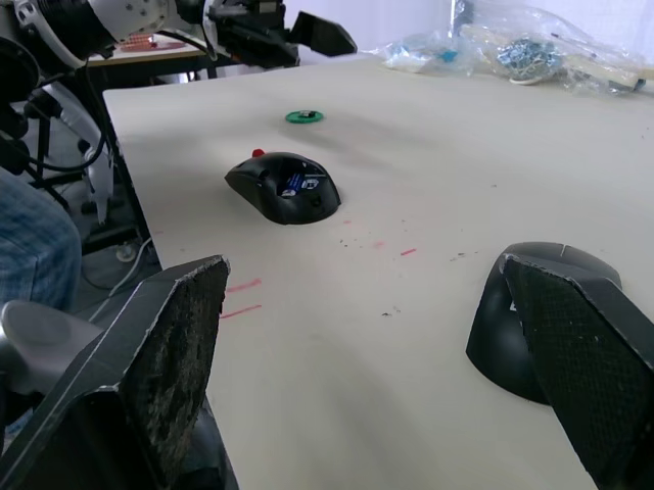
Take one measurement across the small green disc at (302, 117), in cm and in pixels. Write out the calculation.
Actual size ≈ 5.0 cm
Edges: (285, 117), (323, 117)
Size in pixels = 323 - 285 = 38 px
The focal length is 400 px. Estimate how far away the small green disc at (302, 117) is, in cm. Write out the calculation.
Distance = focal length · actual size / size in pixels = 400 · 5.0 / 38 = 52.6 cm
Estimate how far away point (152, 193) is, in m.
0.342
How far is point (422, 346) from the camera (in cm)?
18.3
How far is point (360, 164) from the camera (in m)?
0.381
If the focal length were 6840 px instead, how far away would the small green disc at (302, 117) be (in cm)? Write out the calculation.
Distance = focal length · actual size / size in pixels = 6840 · 5.0 / 38 = 900.0 cm
